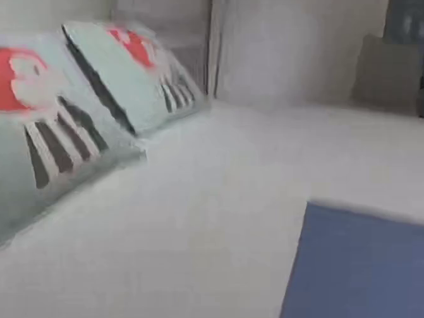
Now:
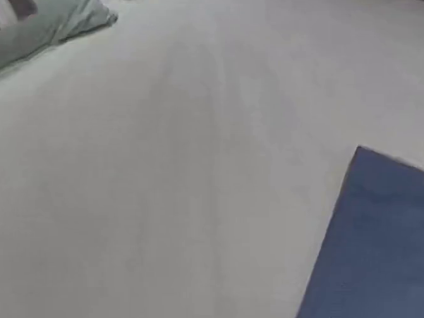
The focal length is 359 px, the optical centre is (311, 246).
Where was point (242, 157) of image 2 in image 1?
[257, 215]
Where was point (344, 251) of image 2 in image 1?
[313, 240]
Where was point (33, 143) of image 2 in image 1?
[143, 218]
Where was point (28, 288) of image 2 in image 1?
[177, 267]
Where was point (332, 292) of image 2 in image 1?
[311, 253]
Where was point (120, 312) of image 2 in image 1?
[227, 268]
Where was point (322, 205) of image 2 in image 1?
[299, 227]
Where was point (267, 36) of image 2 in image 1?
[246, 158]
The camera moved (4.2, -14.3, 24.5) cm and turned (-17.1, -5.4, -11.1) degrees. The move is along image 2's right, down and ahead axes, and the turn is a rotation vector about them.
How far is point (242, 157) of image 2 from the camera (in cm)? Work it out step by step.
Same point in image 1: (257, 215)
Lens distortion: small
Without the rotation = (257, 215) rotated by (17.1, 5.4, 11.1) degrees = (307, 95)
Parallax in x = 307 - 242 = 65 px
Pixels from centre = 307 - 311 = -4 px
Depth = (focal length · move right - pixels from centre · move ahead) / parallax = (359 · 4.2 - (-4) · 24.5) / 65 = (1507.8 - (-98)) / 65 = 1605.8 / 65 = 24.7 cm
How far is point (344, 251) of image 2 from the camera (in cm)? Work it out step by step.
Same point in image 1: (313, 240)
Lens distortion: small
Without the rotation = (313, 240) rotated by (17.1, 5.4, 11.1) degrees = (360, 133)
Parallax in y = 133 - 251 = -118 px
Pixels from centre = 133 - 246 = -113 px
Depth = (focal length · move down - pixels from centre · move ahead) / parallax = (359 · (-14.3) - (-113) · 24.5) / (-118) = (-5133.7 - (-2768.5)) / (-118) = -2365.2 / (-118) = 20.0 cm
